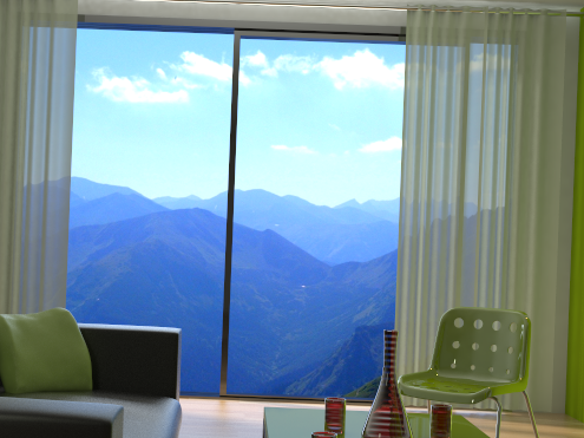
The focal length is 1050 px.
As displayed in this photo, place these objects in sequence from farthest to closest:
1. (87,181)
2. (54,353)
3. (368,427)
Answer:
(87,181) > (54,353) > (368,427)

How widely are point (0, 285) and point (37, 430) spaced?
4.65m

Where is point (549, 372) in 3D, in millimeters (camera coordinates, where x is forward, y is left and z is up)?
(6756, -1635, -979)

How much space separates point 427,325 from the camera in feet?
22.2

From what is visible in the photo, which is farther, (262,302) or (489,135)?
(262,302)

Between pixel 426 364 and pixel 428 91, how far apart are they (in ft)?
5.73

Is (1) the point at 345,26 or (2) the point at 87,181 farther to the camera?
(2) the point at 87,181

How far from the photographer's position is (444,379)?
16.2 ft

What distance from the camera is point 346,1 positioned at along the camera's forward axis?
22.7 ft

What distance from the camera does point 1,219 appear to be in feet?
21.7

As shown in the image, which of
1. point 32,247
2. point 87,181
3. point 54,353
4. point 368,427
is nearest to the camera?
point 368,427

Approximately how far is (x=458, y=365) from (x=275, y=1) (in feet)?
9.45

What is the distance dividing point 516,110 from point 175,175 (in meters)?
6.76

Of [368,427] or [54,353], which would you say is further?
[54,353]

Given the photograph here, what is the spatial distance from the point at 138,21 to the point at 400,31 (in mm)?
1712

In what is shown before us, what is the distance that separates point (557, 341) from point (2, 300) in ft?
11.8

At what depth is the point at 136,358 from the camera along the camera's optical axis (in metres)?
4.47

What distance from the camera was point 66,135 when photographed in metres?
6.67

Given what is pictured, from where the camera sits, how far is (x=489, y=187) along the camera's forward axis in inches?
267

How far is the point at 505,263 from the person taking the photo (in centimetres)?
680

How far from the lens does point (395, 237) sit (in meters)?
12.9

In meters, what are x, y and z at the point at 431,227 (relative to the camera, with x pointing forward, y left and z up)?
(6.80, -0.89, -0.05)

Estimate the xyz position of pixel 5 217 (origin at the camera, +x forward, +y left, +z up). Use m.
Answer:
(6.63, 1.84, 0.01)
